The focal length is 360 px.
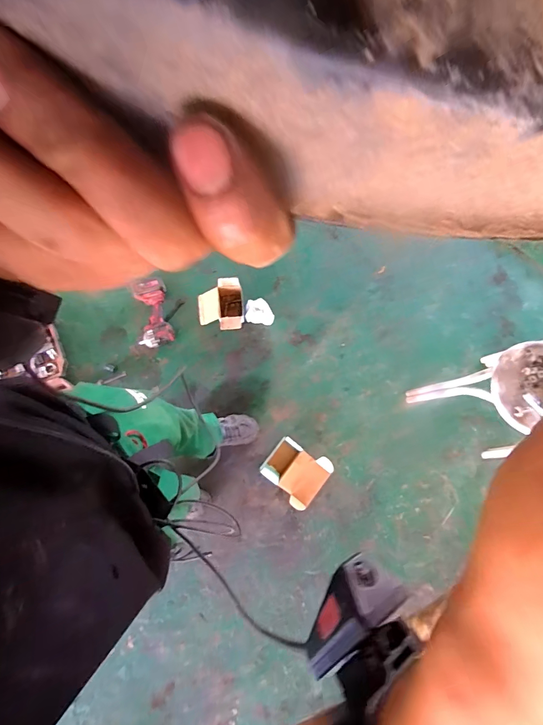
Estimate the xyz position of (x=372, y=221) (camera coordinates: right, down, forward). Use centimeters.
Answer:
(2.8, -3.9, 9.8)

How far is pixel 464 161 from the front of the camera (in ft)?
0.283

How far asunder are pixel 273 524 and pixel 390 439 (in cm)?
54.1

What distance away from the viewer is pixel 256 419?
54.48 inches

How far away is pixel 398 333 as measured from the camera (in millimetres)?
1476

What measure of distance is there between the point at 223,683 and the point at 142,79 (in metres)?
1.525

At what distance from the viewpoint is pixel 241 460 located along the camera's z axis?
1372 mm

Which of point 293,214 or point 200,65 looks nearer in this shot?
point 200,65

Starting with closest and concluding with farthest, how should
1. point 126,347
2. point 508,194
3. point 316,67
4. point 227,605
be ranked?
point 316,67, point 508,194, point 227,605, point 126,347

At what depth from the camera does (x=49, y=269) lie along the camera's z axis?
100 millimetres

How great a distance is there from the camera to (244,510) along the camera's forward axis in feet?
4.380

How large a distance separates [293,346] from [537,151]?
1386 mm

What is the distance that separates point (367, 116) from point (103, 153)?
0.181 feet

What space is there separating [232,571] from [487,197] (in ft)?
4.777

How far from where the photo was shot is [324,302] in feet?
4.907

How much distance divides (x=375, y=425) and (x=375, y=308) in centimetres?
48.3

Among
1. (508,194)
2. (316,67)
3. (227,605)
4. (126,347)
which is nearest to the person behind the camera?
(316,67)

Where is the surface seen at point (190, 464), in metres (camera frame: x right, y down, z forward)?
(-0.278, 0.351, 1.243)

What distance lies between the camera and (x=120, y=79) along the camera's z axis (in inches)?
2.91

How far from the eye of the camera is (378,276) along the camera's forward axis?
1.507m

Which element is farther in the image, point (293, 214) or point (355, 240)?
point (355, 240)

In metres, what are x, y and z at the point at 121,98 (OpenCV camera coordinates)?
(-0.032, -0.057, 0.079)

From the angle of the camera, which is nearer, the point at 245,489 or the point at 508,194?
the point at 508,194
